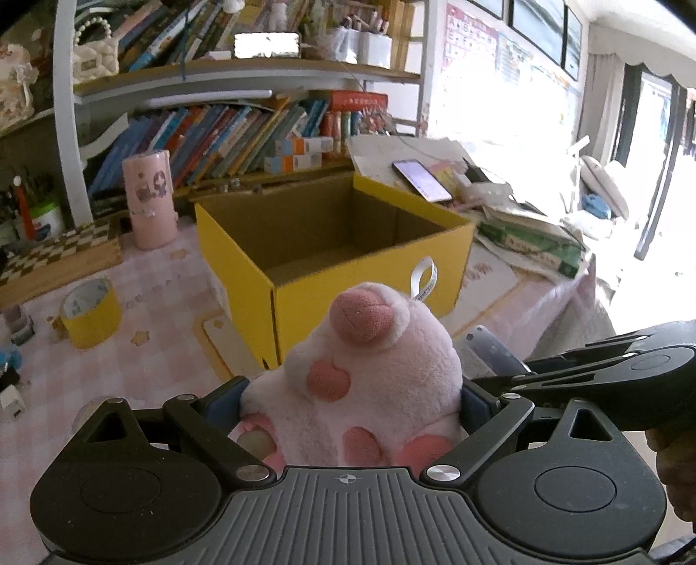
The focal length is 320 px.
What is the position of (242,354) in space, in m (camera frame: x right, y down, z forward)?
(-0.108, 0.056, 0.312)

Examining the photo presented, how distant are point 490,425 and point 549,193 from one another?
239.9 centimetres

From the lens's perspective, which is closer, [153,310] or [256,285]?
[256,285]

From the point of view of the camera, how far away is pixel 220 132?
0.646m

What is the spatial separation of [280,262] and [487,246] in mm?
361

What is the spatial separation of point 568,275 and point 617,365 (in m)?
0.475

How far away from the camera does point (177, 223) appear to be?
57.4 centimetres

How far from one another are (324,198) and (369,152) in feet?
1.175

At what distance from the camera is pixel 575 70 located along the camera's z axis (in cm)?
189.1

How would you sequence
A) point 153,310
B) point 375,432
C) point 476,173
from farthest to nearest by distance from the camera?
point 476,173 → point 153,310 → point 375,432

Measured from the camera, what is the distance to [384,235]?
44.9 centimetres

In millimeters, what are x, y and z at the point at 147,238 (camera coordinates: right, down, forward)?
(-347, -104, 474)

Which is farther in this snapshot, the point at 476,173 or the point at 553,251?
the point at 476,173

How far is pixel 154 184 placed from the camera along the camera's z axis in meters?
0.437

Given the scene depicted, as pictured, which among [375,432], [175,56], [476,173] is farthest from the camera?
[476,173]

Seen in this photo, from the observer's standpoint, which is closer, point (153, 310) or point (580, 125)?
point (153, 310)

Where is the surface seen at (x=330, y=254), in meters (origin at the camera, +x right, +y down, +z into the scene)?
(-0.030, -0.067, 0.483)

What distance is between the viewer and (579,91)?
7.007ft

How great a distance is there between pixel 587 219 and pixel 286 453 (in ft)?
8.284

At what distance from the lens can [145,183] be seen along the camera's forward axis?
425 mm

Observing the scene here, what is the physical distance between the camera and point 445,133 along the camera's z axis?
1377mm

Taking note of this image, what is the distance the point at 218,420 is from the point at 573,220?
2.389m

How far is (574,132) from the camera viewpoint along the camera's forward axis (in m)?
2.429
